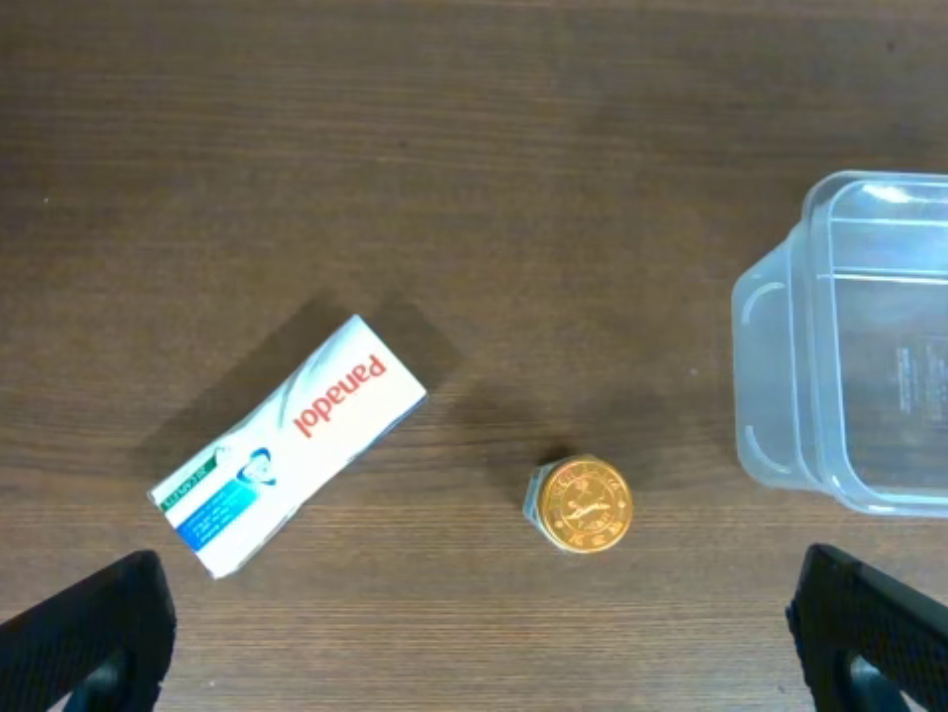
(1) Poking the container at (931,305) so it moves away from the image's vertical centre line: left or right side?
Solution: left
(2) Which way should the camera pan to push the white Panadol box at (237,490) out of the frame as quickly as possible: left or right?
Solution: right
